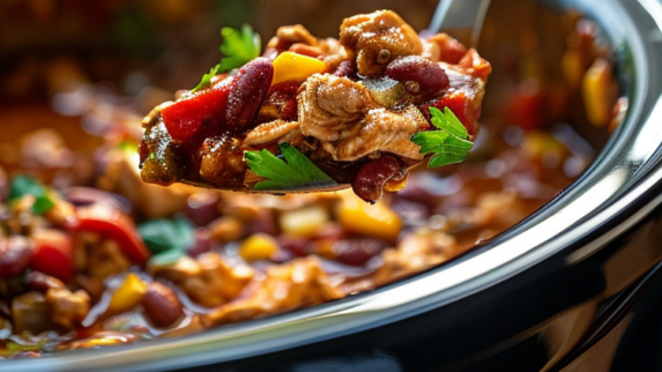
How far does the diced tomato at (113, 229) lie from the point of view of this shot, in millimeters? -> 469 millimetres from the camera.
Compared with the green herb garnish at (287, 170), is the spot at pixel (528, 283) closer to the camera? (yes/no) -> yes
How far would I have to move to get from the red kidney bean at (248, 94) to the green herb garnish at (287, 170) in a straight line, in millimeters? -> Best guess: 20 millimetres.
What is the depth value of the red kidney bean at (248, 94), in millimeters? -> Maybe 406 millimetres.
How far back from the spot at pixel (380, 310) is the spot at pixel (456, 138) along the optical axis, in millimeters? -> 60 millimetres farther.
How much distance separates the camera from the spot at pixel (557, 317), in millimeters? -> I'd say 345 millimetres.
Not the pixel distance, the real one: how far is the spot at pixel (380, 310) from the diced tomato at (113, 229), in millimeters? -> Somewhere around 148 millimetres.
